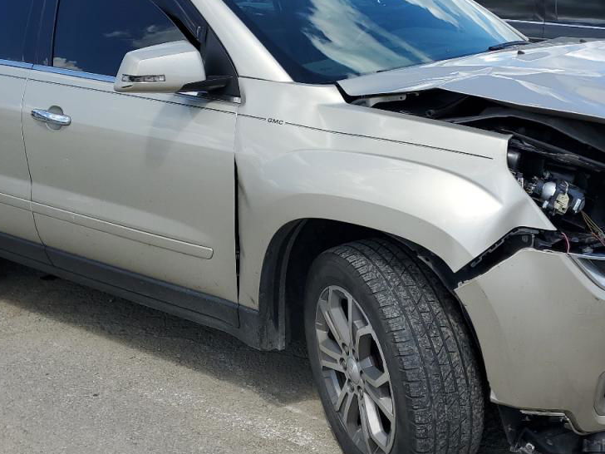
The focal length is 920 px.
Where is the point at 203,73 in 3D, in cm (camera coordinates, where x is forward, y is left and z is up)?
(332, 36, 55)

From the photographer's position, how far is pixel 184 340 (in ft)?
14.7

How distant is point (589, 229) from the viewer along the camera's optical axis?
2.72 metres

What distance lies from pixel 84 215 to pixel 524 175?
1965 millimetres

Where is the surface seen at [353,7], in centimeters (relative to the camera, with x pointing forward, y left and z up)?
(379, -21, 90)

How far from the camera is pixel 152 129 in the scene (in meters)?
3.57

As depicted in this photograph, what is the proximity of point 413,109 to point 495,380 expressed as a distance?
94 cm

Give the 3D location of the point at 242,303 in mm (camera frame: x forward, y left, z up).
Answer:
(3462, 225, -287)

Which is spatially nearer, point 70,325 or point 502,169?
point 502,169

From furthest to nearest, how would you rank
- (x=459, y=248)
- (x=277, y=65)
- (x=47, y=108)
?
(x=47, y=108) → (x=277, y=65) → (x=459, y=248)

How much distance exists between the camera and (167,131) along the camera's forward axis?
3521 mm

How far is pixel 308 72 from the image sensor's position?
3.31 m

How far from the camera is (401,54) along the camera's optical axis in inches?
143

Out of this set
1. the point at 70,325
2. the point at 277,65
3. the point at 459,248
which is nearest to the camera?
the point at 459,248

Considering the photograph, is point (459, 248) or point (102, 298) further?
point (102, 298)

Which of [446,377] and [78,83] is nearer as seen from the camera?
[446,377]

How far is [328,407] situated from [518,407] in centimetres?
82

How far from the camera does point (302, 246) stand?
11.1 feet

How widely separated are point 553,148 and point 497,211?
308 millimetres

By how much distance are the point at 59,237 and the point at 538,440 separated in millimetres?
2317

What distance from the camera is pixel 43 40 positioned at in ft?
13.3

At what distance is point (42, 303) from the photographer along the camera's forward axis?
5.11 m

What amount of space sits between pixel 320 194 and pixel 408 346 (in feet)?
1.88
